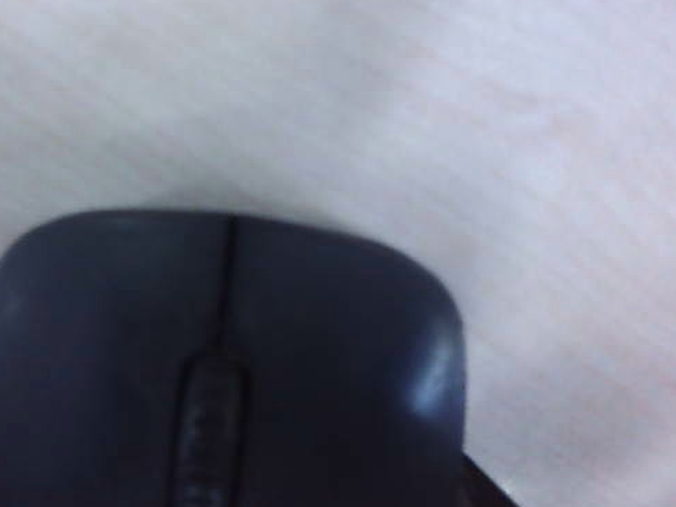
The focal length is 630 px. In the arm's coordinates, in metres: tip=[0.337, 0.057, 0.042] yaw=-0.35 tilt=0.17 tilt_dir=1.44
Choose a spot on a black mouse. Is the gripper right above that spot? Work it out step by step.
Black mouse: at (210, 394)
Spot straight below the gripper: (199, 455)
Gap right in the image ≈ 0.003 m
Gap up in the image ≈ 0.016 m
Image right, in the arm's axes = (cos(yaw), sin(yaw)) = (cos(-0.35), sin(-0.35)) = (0.939, -0.343)
Image up, in the arm's axes = (-sin(yaw), cos(yaw)) = (0.343, 0.939)
Move = gap right × image right + gap up × image up = 0.003 × (0.939, -0.343) + 0.016 × (0.343, 0.939) = (0.008, 0.014) m
Target = tip + move = (0.337, 0.057) + (0.008, 0.014) = (0.345, 0.071) m
Distance to move = √(0.008² + 0.014²) = 0.016 m
Lined up (within 0.02 m)? 0.016 < 0.02, so yes
